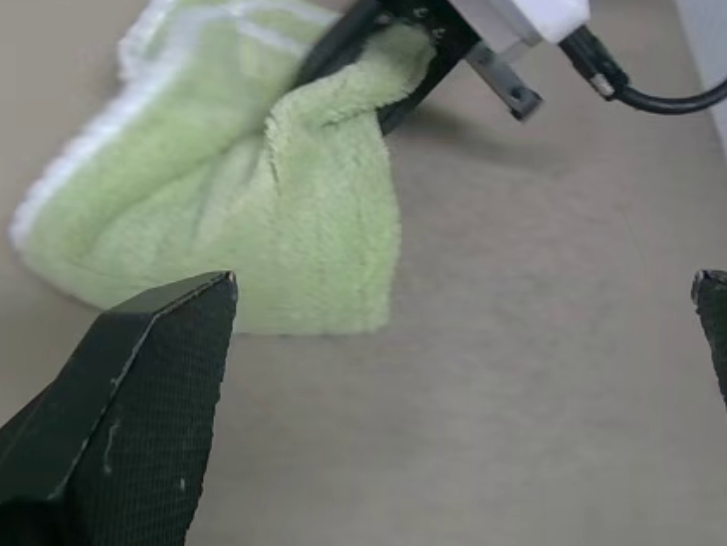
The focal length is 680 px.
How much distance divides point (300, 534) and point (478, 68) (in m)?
0.171

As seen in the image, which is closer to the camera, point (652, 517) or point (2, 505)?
point (2, 505)

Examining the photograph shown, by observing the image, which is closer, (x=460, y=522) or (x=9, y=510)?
(x=9, y=510)

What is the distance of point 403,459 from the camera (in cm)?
20.7

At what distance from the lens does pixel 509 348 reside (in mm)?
232

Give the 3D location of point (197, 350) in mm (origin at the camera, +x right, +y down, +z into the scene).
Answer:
(-21, 10, 89)

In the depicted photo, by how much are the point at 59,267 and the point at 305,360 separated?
0.084m

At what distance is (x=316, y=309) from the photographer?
0.729 ft

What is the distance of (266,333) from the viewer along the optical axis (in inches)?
8.78

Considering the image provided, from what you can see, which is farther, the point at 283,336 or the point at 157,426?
the point at 283,336

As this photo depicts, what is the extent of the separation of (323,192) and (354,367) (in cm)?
5.7

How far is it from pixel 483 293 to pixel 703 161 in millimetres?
135

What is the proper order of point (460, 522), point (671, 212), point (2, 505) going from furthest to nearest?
point (671, 212), point (460, 522), point (2, 505)

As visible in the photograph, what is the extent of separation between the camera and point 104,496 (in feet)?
0.210

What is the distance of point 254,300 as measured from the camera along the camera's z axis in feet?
0.719

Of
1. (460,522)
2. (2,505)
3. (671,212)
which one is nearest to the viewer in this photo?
(2,505)

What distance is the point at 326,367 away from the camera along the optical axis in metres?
0.220

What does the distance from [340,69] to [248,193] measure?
58 mm

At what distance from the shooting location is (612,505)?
207 mm

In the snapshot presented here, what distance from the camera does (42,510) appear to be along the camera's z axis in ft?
0.190

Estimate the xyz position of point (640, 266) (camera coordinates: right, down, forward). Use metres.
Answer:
(0.107, -0.003, 0.258)

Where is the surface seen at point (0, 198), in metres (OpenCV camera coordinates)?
(-0.123, -0.026, 0.236)
